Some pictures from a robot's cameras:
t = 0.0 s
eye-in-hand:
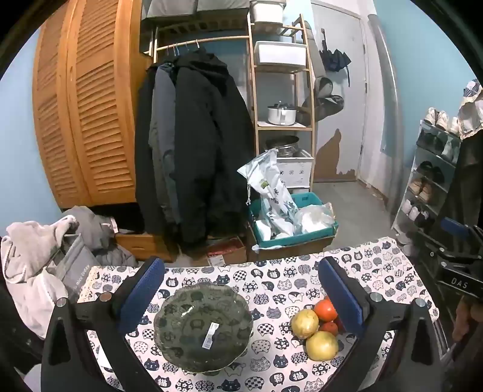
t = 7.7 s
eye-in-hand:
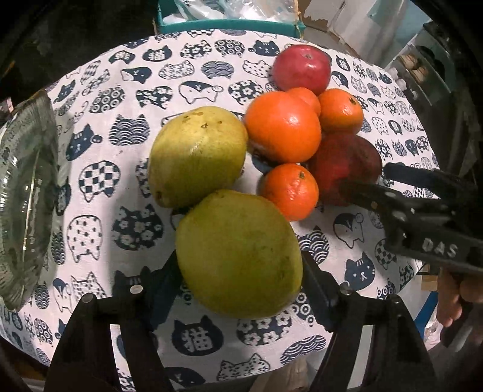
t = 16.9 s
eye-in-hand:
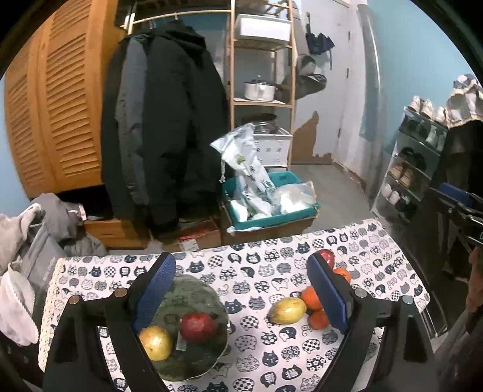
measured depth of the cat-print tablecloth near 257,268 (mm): 450
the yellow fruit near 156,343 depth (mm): 240
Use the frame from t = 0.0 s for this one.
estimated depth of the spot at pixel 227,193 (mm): 763
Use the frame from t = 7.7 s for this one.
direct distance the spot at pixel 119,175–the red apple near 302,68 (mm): 204
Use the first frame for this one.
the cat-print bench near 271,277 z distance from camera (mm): 499
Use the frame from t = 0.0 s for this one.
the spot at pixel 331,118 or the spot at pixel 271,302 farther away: spot at pixel 331,118
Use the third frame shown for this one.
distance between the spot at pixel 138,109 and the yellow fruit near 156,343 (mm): 614
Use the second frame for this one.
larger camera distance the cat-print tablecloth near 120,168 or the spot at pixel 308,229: spot at pixel 308,229
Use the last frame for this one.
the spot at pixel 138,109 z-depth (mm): 460
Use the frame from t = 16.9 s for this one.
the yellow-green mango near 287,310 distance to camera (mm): 311
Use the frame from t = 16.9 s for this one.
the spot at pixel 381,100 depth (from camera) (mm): 1039
